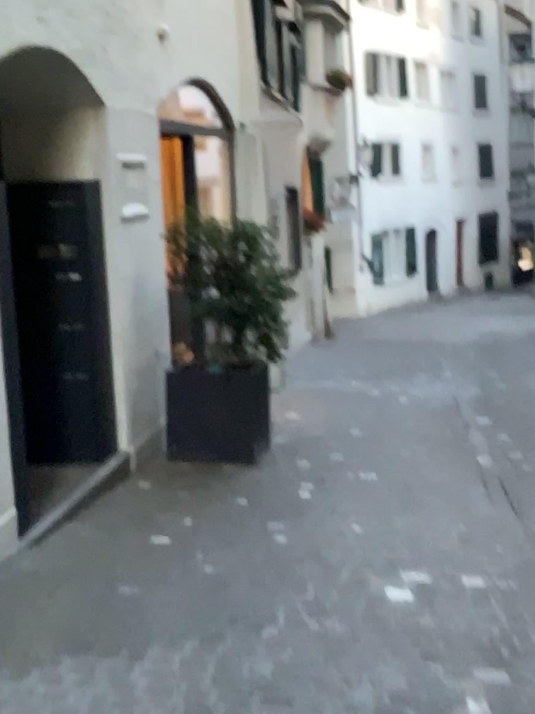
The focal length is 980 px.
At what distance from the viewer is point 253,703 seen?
303cm

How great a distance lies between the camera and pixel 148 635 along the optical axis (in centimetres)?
353

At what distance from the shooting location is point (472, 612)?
151 inches

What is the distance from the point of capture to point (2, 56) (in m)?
4.35

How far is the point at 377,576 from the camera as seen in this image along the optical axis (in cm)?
424

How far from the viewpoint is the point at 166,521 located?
5011 millimetres

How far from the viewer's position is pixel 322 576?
4.22 m
